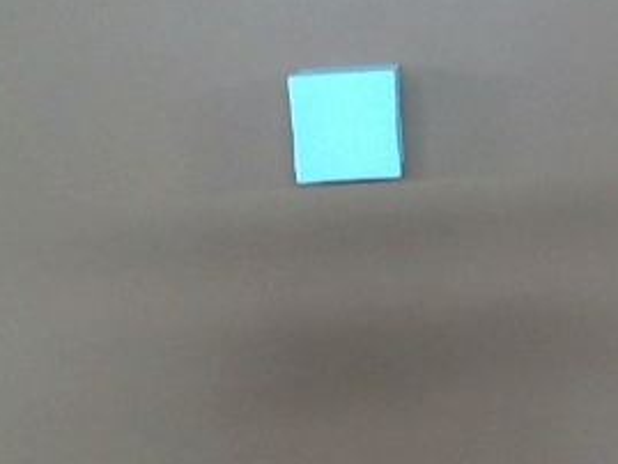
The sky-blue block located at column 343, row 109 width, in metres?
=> My estimate is 0.059 metres.
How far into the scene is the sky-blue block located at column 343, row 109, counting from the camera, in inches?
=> About 19.3 inches from the camera.
